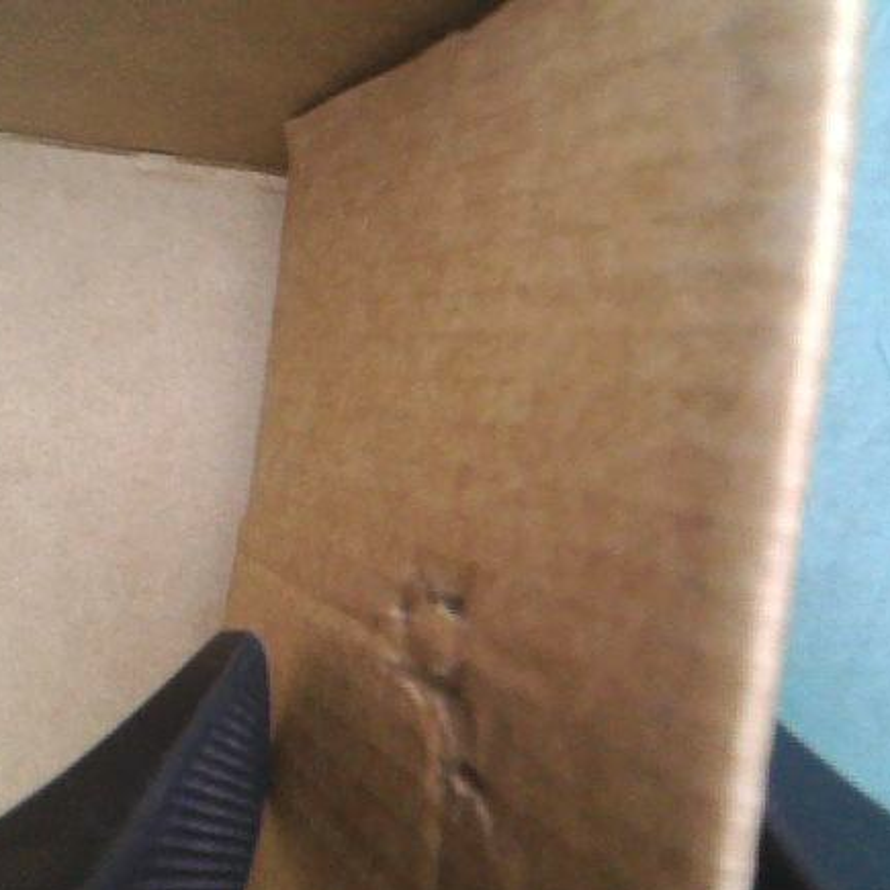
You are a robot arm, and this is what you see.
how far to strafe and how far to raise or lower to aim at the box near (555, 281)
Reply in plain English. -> Move 1cm to the right and 6cm up to align with the box.
